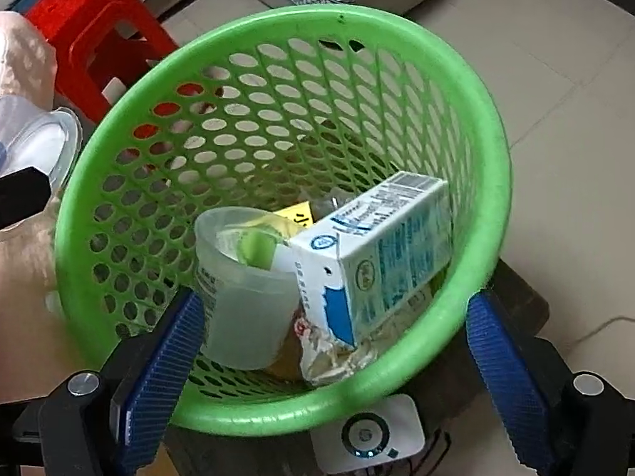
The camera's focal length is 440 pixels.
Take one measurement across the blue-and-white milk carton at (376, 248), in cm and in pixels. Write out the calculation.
Physical span ≈ 7.0 cm
Edges: (347, 203), (408, 298)
Span in the image = √((408 − 347)² + (298 − 203)²) = 113 px
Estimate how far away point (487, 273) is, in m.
0.171
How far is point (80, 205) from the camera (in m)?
0.251
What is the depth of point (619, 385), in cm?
60.3
